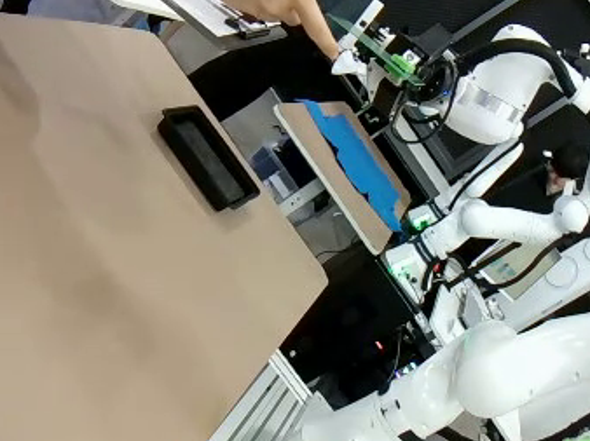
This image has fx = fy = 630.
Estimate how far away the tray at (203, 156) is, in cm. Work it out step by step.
Real size ≈ 19.1 cm
Opposite edges: (171, 108), (240, 205)
Apparent size = √((240 - 171)² + (205 - 108)²) = 119 px
Distance = focal length × real size / apparent size = 630 × 19.1 / 119 = 101.1 cm
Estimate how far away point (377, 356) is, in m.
2.198
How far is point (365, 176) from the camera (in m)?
2.480
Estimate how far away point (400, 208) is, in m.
2.696
